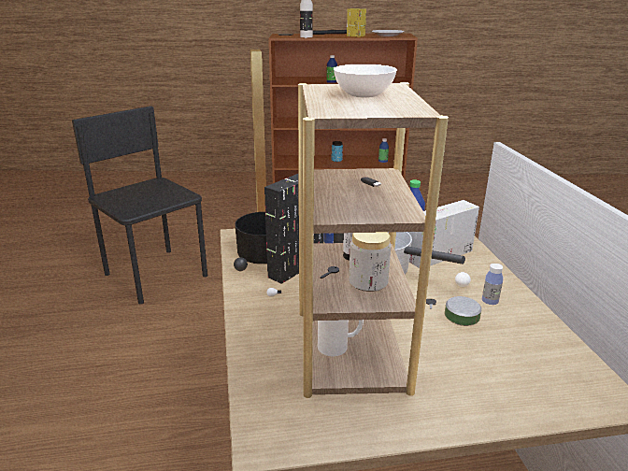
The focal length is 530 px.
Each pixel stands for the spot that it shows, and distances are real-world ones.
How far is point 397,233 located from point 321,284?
1.814 feet

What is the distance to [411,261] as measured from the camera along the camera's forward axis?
1.55 metres

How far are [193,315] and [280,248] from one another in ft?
4.13

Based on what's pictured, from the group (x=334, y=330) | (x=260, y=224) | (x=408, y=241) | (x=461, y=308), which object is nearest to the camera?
(x=334, y=330)

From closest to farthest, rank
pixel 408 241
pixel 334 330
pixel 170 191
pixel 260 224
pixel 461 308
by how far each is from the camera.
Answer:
pixel 334 330
pixel 461 308
pixel 408 241
pixel 260 224
pixel 170 191

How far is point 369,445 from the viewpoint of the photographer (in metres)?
0.96

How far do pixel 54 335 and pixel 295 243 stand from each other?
1.51m

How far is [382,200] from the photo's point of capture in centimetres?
99.8

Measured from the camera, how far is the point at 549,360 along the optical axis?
1.18 meters

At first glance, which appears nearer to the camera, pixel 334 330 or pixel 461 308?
pixel 334 330

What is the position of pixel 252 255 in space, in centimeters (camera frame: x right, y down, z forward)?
(-17.9, 5.9, 153.8)

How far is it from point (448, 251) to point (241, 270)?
60.7 cm

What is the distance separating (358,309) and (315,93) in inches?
16.23

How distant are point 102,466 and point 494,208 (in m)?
1.58

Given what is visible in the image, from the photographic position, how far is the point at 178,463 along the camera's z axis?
1.74 meters

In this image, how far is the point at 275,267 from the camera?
1440 millimetres

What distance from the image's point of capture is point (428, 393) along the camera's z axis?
3.531 feet

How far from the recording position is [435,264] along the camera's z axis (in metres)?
1.55

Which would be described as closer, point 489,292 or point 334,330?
point 334,330

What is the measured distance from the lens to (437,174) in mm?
861

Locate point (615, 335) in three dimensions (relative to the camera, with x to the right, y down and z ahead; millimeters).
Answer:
(735, 245, 1311)

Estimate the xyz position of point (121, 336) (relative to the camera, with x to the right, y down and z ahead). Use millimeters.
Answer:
(-866, 457, 2349)

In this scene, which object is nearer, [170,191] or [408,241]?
[408,241]
